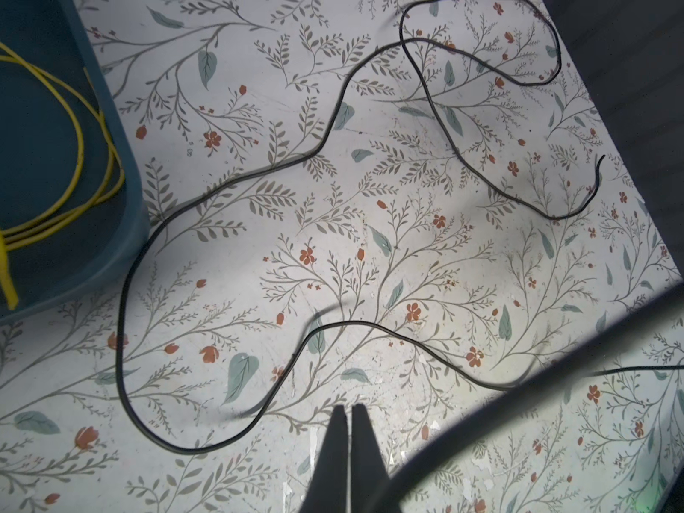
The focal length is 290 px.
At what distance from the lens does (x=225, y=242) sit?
0.221 metres

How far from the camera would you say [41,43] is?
20.1cm

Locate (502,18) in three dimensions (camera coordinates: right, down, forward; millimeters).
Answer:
(211, -292, 373)

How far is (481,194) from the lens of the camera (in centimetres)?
30.9

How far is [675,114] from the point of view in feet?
1.279

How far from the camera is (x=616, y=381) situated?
324 mm

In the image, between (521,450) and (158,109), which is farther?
(521,450)

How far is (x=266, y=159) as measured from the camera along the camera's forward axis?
0.793 feet

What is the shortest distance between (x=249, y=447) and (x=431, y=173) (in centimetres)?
27.2

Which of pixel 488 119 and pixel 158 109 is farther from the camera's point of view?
pixel 488 119

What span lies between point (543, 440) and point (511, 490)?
0.189 feet

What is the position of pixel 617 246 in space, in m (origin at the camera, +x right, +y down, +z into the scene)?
(0.357, -0.012, 0.366)

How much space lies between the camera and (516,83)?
1.174ft

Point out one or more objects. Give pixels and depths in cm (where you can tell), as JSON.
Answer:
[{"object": "blue bin", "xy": [115, 133], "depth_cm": 15.0}, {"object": "black wire", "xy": [122, 311]}]

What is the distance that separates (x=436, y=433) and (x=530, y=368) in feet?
0.409

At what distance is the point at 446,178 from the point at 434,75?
0.372ft

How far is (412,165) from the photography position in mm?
287
